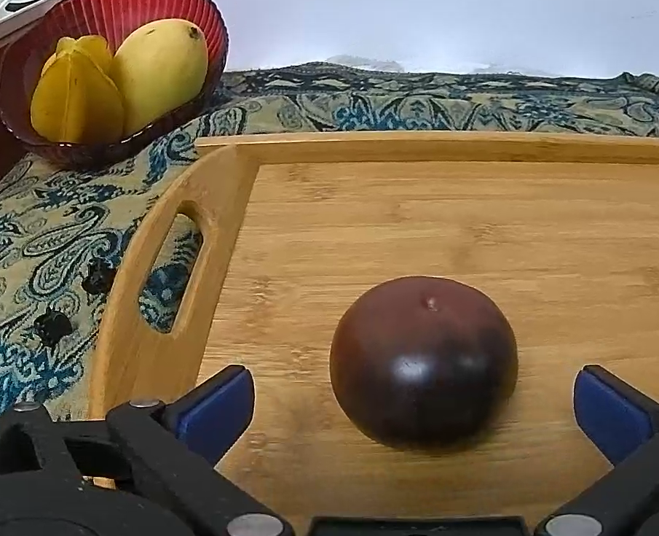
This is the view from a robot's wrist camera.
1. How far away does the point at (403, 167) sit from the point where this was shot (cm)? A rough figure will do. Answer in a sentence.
From the viewpoint of this photo, the point at (403, 167) is 33 cm away.
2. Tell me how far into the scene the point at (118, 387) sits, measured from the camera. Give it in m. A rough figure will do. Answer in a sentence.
The z-distance from the camera to the point at (118, 387) is 0.19 m.
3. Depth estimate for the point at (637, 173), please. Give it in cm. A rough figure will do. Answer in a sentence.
In camera coordinates, the point at (637, 173) has a depth of 32 cm.
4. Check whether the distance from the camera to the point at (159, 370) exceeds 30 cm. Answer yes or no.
no
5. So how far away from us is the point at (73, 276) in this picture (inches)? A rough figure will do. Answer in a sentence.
The depth of the point at (73, 276) is 11 in.
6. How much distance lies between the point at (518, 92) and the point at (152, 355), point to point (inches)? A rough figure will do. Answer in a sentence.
The distance of the point at (518, 92) from the point at (152, 355) is about 17 in.
